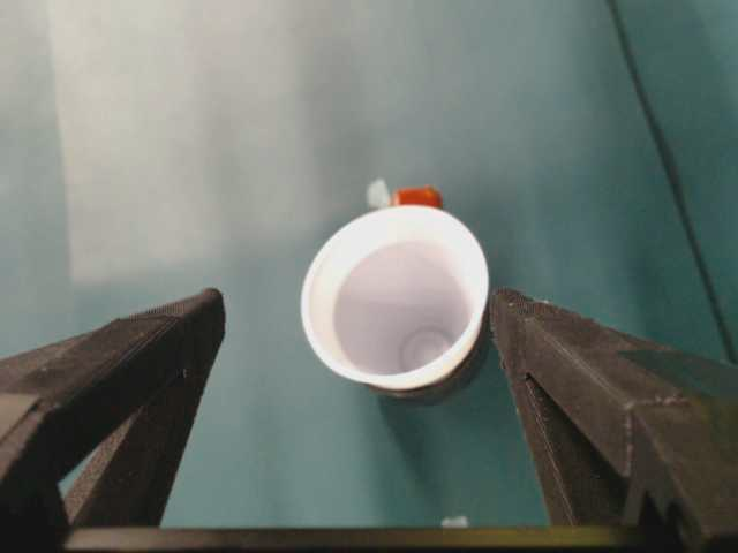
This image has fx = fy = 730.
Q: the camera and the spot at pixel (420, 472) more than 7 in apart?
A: yes
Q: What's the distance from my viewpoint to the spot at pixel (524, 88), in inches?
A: 16.1 in
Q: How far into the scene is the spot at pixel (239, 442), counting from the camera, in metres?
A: 0.388 m
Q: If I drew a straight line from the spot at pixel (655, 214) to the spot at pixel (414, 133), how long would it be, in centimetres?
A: 14.0 cm
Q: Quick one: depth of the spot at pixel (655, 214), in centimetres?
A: 38.0 cm
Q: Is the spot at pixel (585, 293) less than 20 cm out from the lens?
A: no
